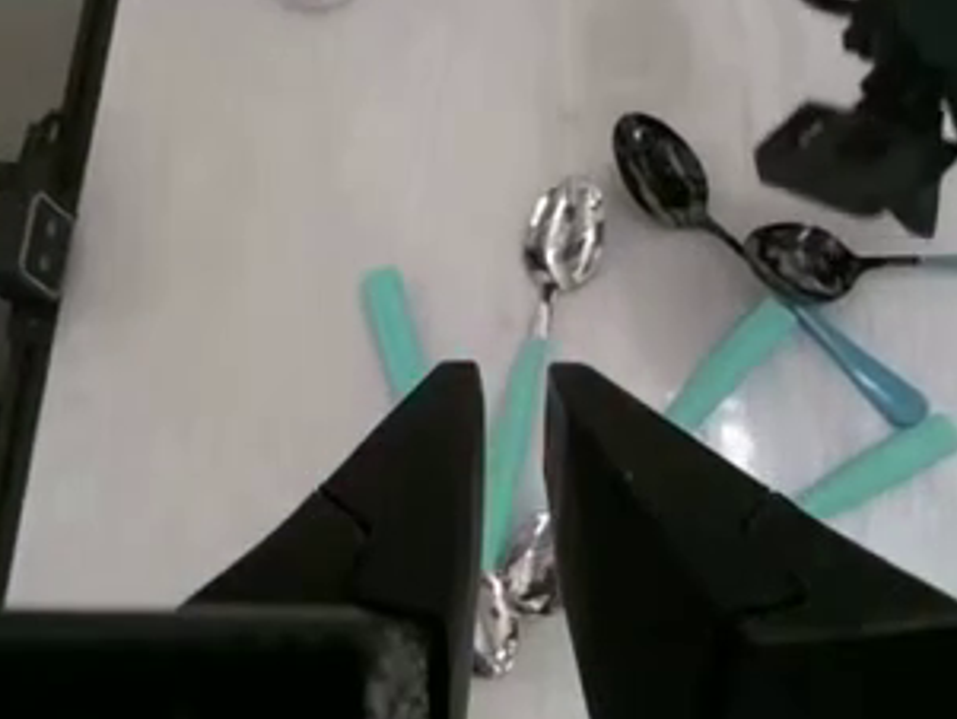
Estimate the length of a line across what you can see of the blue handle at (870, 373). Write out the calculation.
Actual size: about 7.5 cm
Edge pixels: (803, 305), (917, 420)
Size in the image = sqrt((917 - 803)^2 + (420 - 305)^2) = 162 px
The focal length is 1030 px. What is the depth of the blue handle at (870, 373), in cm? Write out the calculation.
Distance from the camera = focal length * actual size / size in the image = 1030 * 7.5 / 162 = 47.7 cm
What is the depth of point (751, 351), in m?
0.497
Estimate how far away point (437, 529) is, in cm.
6.8
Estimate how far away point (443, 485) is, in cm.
7.6
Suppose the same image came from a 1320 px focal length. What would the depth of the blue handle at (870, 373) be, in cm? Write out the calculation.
Distance from the camera = focal length * actual size / size in the image = 1320 * 7.5 / 162 = 61.1 cm
